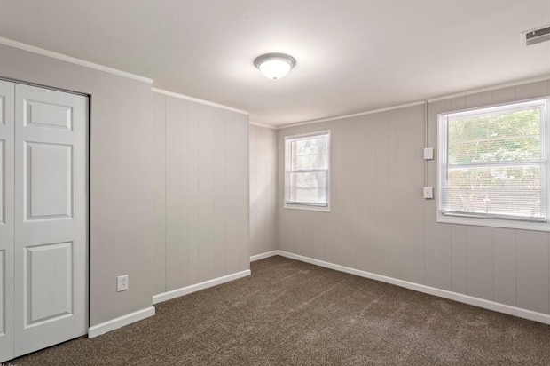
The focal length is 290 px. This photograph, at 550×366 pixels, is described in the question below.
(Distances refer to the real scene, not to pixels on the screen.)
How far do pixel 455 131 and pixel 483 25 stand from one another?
169 cm

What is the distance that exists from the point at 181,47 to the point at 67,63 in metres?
1.00

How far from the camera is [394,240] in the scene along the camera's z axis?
384 centimetres

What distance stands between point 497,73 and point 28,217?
13.6ft

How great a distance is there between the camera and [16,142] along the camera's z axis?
2120 millimetres

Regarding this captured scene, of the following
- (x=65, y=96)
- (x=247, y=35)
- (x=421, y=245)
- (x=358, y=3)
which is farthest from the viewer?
(x=421, y=245)

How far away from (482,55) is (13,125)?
3.62m

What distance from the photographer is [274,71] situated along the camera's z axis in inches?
92.3

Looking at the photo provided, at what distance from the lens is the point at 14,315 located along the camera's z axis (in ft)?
6.94

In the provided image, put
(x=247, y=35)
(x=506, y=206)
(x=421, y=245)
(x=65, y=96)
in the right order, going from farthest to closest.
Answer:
1. (x=421, y=245)
2. (x=506, y=206)
3. (x=65, y=96)
4. (x=247, y=35)

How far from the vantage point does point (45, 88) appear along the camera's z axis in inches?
88.9

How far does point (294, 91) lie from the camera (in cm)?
321

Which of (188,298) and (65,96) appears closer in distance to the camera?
(65,96)

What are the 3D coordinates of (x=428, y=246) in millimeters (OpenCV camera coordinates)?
(1857, 765, 3530)

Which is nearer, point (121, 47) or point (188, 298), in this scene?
point (121, 47)

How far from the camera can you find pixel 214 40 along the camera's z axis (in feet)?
6.72

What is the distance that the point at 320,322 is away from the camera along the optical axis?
2.74 m

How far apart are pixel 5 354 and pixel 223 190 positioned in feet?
8.04

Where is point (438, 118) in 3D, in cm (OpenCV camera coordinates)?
(191, -75, 341)

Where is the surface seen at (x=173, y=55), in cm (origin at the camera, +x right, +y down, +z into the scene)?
(-81, -102, 230)

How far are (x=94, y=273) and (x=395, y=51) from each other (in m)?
3.06

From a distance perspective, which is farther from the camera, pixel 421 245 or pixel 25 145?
pixel 421 245

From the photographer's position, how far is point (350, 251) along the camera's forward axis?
14.0 ft
